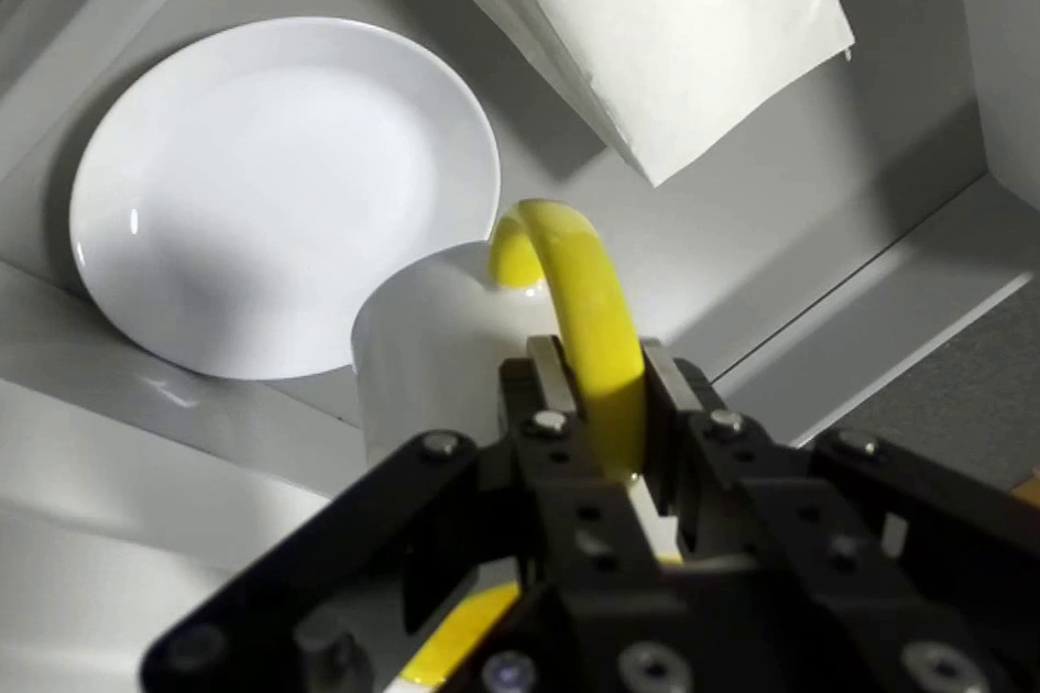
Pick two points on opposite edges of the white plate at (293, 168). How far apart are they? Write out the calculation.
True span ≈ 18.0 cm
Opposite edges: (124, 331), (427, 51)
Apparent span = √((427 - 124)² + (331 - 51)²) = 413 px
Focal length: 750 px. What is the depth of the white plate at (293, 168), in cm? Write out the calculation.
Depth = focal length × true span / apparent span = 750 × 18.0 / 413 = 32.7 cm
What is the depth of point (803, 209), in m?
0.494
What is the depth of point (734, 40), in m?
0.316
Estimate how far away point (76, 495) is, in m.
0.208
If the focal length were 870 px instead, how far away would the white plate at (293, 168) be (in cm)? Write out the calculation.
Depth = focal length × true span / apparent span = 870 × 18.0 / 413 = 37.9 cm
